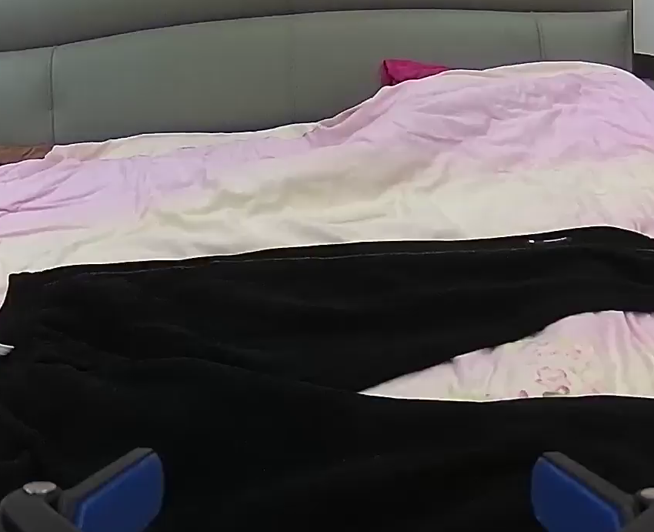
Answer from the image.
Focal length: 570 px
Pixel (50, 125) is how far from pixel (277, 39) (cm)? Number only.
Answer: 60.7
Estimate how far from the lens pixel (296, 249) is. Use cm. Number only.
Answer: 76.8
Estimate the distance between the camera and pixel (490, 510). Use cm. Number only.
Answer: 40.6
For this image, determine the depth of pixel (50, 125). Use cm. Number only.
Answer: 132.3
please estimate depth for pixel (472, 215)
Use cm. Number only.
Answer: 83.3
For my depth test, please say which of pixel (427, 105) and pixel (228, 405) is the farther object.
Answer: pixel (427, 105)
